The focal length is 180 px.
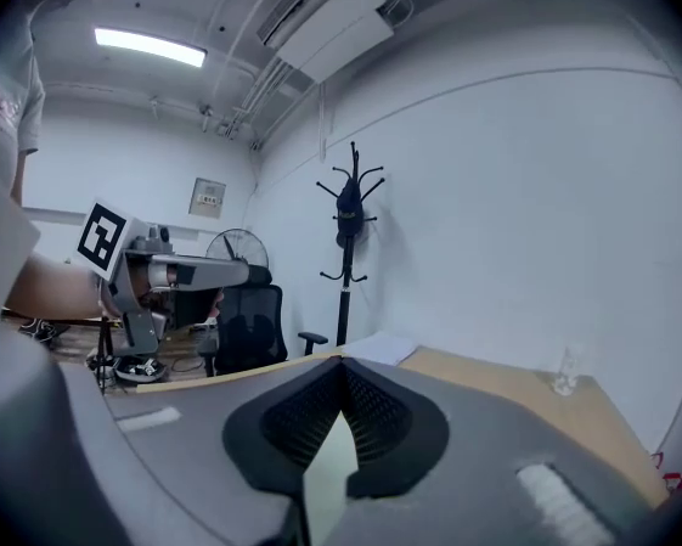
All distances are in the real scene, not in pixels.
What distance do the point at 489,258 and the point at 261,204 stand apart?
8.127 feet

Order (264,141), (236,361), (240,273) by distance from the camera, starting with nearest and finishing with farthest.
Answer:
(240,273) < (236,361) < (264,141)

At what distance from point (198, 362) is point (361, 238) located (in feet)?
6.52

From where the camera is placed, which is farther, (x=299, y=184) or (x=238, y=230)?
(x=238, y=230)

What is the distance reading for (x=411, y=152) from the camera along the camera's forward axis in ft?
2.83

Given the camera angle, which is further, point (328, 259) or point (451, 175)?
point (328, 259)

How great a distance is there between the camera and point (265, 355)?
1.14 metres

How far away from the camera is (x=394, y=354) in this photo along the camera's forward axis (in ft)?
2.13

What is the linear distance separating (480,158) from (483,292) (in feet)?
1.92

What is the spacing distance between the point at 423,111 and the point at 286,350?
178.0 cm

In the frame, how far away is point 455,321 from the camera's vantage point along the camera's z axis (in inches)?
27.34

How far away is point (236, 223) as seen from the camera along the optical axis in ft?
8.12

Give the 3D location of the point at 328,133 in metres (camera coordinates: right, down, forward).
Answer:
(-0.110, -1.236, 1.392)

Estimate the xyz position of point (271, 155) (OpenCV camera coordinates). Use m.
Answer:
(-0.979, -1.654, 2.236)

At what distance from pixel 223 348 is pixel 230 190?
7.688 feet

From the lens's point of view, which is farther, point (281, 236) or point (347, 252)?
point (281, 236)

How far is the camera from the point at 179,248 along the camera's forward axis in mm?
1982

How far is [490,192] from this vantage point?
601mm

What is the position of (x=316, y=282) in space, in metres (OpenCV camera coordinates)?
(-0.181, 0.072, 1.359)

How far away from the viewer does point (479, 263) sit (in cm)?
64.0

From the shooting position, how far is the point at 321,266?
52.33 inches

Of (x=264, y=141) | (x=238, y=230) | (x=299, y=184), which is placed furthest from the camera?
(x=264, y=141)

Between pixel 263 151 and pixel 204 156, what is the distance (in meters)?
0.92
